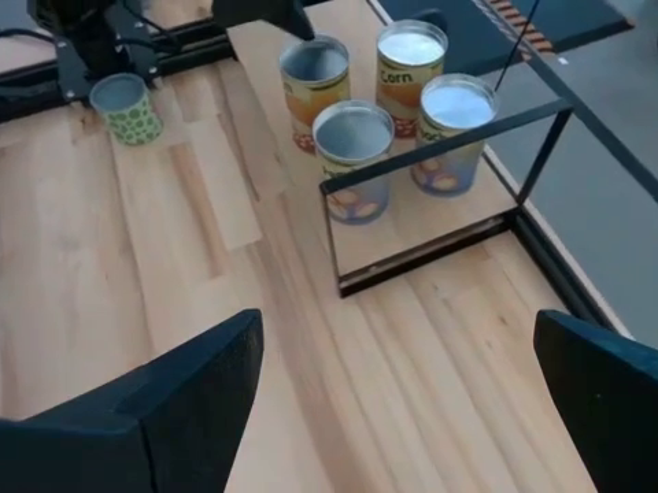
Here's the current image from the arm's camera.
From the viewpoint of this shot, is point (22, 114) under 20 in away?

no

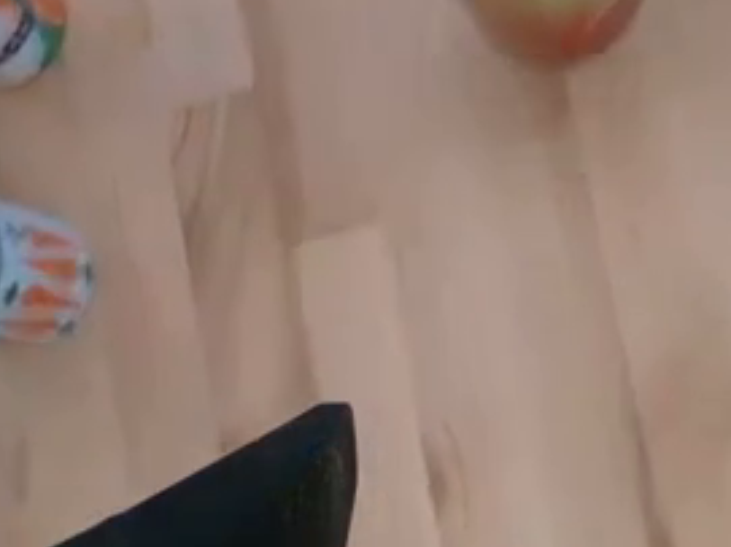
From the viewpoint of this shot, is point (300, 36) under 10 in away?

no

